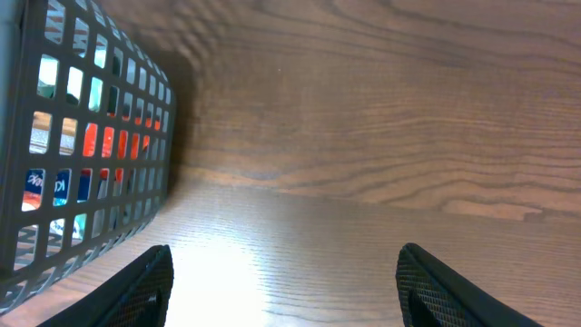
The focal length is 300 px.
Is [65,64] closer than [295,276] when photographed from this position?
Yes

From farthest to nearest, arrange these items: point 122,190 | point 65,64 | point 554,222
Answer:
1. point 554,222
2. point 122,190
3. point 65,64

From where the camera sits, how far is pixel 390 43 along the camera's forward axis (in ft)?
1.318

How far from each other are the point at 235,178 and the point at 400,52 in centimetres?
28.6

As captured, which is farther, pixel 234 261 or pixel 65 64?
pixel 234 261

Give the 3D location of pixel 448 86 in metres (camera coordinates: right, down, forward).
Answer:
(0.215, -0.101, 0.393)

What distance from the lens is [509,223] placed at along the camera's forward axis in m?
0.379

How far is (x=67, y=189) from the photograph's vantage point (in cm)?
20.7

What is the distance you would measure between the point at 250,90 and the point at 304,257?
0.798ft

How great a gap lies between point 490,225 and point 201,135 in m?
0.406

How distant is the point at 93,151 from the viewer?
0.757ft

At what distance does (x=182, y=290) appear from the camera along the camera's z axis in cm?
8.7

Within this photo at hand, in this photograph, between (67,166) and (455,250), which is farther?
(455,250)

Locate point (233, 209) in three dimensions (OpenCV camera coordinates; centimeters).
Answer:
(-7.5, 6.6, 41.1)

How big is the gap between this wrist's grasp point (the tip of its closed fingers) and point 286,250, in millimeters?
319

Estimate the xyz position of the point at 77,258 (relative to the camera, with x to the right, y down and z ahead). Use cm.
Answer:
(-16.4, 7.5, 22.7)

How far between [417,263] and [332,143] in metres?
0.329

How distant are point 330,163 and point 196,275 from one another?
0.799 ft

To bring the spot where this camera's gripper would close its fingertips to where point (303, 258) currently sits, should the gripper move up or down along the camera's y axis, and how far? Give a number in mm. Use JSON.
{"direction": "down", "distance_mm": 96}

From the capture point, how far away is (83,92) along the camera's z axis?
0.682ft

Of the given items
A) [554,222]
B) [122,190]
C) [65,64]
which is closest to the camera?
[65,64]

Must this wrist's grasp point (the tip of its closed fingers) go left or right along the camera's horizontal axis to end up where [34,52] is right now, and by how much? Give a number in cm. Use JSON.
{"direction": "left", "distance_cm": 14.0}

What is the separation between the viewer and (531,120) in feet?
1.253

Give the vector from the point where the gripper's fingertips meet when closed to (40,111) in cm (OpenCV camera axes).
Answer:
(-14.5, -6.5, 7.6)

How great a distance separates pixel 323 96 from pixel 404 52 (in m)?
0.125

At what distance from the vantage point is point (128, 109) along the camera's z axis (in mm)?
277

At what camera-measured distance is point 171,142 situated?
411mm
